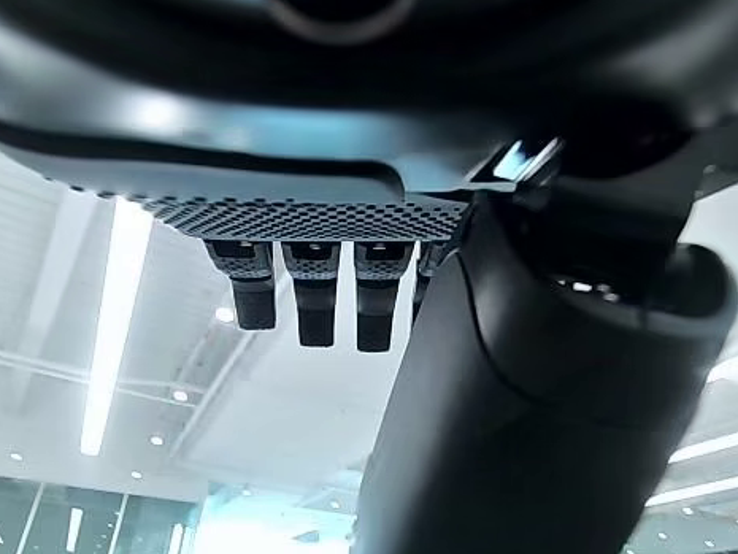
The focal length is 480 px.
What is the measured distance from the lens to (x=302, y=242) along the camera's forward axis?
12.1 centimetres

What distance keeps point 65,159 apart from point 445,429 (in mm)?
56

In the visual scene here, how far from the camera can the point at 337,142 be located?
0.055 m

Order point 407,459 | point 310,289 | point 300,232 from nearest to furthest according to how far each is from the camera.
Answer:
1. point 407,459
2. point 300,232
3. point 310,289

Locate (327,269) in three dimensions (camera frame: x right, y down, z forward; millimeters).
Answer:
(-14, -2, 165)

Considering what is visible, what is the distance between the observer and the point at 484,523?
0.203 feet

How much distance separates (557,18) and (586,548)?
2.47 inches

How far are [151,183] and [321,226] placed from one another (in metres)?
0.037

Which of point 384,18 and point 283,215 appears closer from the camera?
point 384,18

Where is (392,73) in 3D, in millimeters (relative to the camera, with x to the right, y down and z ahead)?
(2, -19, 48)

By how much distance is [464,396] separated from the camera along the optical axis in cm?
6.0

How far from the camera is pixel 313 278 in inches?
6.79

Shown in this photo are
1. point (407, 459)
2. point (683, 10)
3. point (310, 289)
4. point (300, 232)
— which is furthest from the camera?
point (310, 289)

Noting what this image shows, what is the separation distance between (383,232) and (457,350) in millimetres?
38

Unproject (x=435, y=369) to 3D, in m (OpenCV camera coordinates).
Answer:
(0.009, 0.013, 0.064)

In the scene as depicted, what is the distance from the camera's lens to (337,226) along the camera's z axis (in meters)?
0.095

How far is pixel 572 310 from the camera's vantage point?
53 millimetres

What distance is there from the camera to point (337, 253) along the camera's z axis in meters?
0.161

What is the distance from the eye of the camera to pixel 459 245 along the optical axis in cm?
6.7

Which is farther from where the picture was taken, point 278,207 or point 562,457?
point 278,207

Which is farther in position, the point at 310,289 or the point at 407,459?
the point at 310,289

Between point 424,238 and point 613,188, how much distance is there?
53mm

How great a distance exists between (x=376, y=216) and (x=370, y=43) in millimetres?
38
